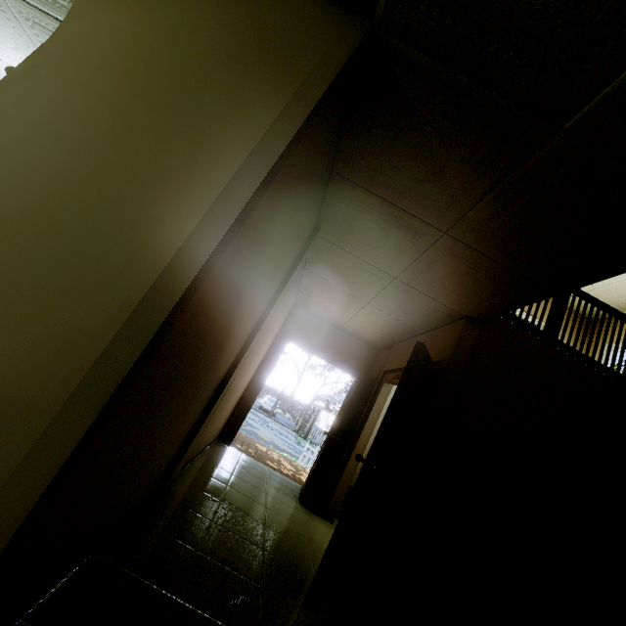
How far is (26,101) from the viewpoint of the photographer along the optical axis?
1137 mm

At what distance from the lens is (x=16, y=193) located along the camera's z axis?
1.05m

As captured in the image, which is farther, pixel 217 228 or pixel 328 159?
pixel 328 159

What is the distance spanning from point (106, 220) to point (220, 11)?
3.53 ft

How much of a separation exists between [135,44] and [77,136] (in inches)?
18.9

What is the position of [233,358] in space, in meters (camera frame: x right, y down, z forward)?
(-0.68, 0.39, 2.67)

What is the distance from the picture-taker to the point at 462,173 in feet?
6.24

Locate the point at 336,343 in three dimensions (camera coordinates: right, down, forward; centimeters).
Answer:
(47, 60, 609)

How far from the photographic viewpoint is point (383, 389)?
4.83 meters

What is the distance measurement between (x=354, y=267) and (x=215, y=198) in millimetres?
2620

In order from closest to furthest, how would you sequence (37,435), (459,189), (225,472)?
(37,435), (459,189), (225,472)

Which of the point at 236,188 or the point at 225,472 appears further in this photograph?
the point at 225,472

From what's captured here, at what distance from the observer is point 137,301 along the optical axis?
40.1 inches

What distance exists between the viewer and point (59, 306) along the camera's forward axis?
3.23 feet

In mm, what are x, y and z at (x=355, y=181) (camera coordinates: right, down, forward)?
(326, -1008, 2398)

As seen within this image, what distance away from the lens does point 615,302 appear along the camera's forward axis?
620 centimetres

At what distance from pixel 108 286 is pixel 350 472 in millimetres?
4373

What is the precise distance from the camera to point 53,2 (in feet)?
7.54

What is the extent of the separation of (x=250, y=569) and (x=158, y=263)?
2343mm

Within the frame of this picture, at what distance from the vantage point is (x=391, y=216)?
2.55 m

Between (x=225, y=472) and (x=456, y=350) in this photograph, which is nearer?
(x=456, y=350)

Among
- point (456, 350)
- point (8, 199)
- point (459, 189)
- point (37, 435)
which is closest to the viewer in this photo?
point (37, 435)

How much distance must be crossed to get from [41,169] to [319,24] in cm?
130
